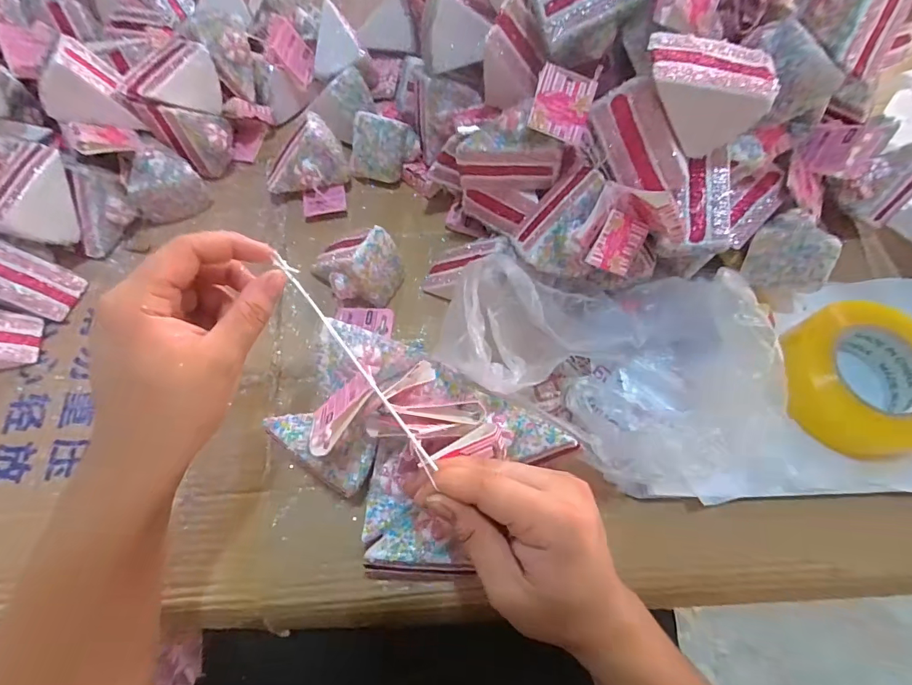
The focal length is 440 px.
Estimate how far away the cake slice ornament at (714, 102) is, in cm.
32.8
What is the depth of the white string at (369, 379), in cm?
27.3
